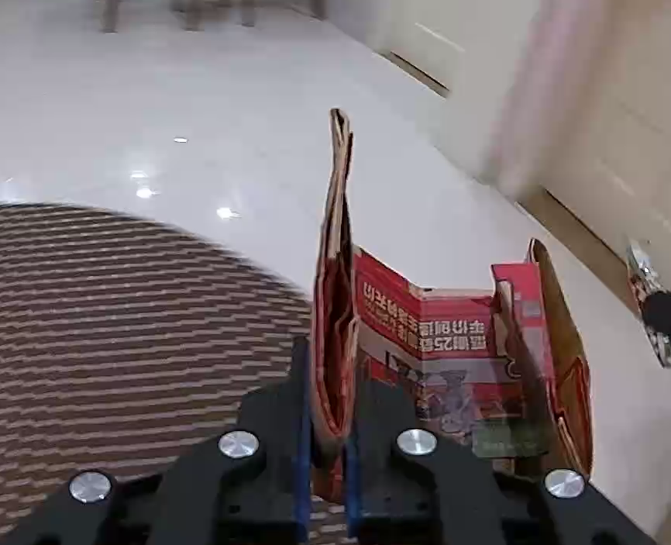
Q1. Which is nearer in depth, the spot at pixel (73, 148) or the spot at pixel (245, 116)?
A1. Should be the spot at pixel (73, 148).

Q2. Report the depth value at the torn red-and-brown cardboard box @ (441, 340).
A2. I'd estimate 0.16 m.

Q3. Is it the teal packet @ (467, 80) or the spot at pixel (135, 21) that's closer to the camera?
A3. This photo doesn't show any teal packet.

